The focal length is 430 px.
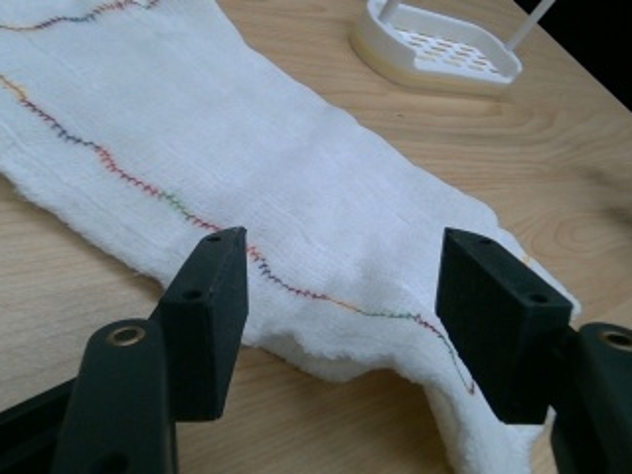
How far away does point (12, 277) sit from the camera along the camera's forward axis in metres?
0.119

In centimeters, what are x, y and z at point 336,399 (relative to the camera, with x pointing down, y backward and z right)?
(5.4, -14.3, 0.7)

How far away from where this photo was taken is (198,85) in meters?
0.185

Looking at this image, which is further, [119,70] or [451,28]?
[451,28]

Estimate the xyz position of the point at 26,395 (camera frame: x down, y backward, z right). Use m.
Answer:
(0.040, -0.104, -0.073)

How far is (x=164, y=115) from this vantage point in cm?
16.6

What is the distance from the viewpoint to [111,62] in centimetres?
17.1

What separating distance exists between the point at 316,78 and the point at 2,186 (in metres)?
0.176

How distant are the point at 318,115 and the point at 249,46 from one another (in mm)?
70

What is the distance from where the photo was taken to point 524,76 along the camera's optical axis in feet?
1.482

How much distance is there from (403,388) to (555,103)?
0.403 metres

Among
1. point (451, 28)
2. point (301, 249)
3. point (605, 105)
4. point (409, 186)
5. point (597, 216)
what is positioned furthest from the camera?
point (605, 105)

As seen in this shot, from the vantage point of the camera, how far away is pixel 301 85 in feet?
0.725

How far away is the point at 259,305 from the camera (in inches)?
5.72

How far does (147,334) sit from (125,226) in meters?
0.078

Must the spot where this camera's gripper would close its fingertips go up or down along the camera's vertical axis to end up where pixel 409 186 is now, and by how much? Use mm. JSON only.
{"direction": "up", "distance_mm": 32}

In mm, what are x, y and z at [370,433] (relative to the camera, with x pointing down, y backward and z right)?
(65, -142, 18)

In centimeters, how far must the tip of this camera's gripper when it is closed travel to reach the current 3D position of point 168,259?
5.9

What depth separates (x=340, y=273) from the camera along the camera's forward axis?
6.32 inches

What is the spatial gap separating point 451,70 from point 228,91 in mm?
200

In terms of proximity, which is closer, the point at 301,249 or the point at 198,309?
the point at 198,309

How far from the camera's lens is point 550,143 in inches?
14.61

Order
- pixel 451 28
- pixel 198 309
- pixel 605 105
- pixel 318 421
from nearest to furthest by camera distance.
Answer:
pixel 198 309 → pixel 318 421 → pixel 451 28 → pixel 605 105

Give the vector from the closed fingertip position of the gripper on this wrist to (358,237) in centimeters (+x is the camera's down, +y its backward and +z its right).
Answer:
(-0.7, -6.0, 1.1)

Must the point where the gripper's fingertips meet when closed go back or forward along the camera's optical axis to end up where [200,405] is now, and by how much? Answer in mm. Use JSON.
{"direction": "back", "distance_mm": 38}

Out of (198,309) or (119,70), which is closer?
(198,309)

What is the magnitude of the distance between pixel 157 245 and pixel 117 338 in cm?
7.2
